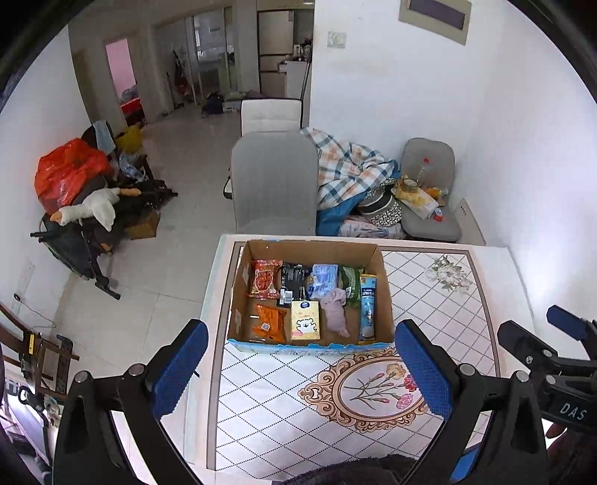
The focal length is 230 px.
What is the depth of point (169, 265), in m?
1.445
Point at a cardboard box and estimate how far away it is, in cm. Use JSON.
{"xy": [384, 287], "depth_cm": 49.8}
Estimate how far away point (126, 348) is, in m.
1.070
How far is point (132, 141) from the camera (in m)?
2.305
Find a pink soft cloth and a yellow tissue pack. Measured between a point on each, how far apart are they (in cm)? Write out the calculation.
Pink soft cloth: pixel (335, 307), depth ≈ 50.6 cm
Yellow tissue pack: pixel (306, 325), depth ≈ 48.7 cm
Offset in the image plane ≈ 7.7 cm
Depth offset = 50.6 - 48.7 = 1.9 cm
Distance = √(offset in the image plane² + depth offset²) = √(7.7² + 1.9²) = 7.9 cm
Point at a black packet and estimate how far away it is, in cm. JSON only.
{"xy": [293, 280], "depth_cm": 57.8}
